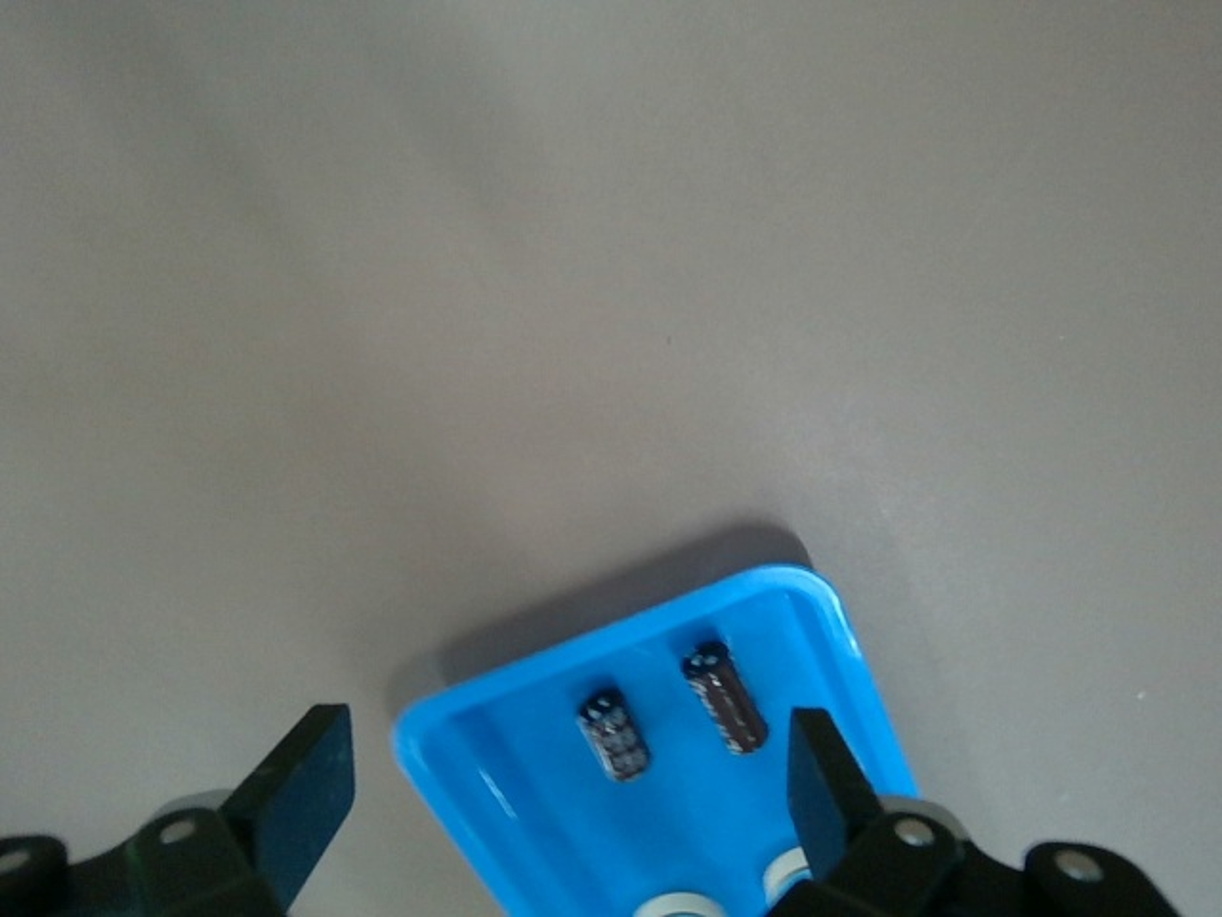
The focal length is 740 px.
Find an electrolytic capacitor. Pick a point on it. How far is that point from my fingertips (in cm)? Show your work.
Where the fingertips would meet: at (570, 746), depth ≈ 16.4 cm
Electrolytic capacitor: at (711, 673), depth ≈ 40.3 cm
Ahead = object depth − fingertip depth = 40.3 − 16.4 = 23.9 cm
Right of the fingertips ≈ 6.2 cm
Down from the fingertips ≈ 5.0 cm
Distance = √(ahead² + right² + down²) = √(23.9² + 6.2² + 5.0²) = 25.2 cm
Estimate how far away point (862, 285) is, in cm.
35.9
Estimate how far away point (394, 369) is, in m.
0.37
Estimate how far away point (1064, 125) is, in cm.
33.4
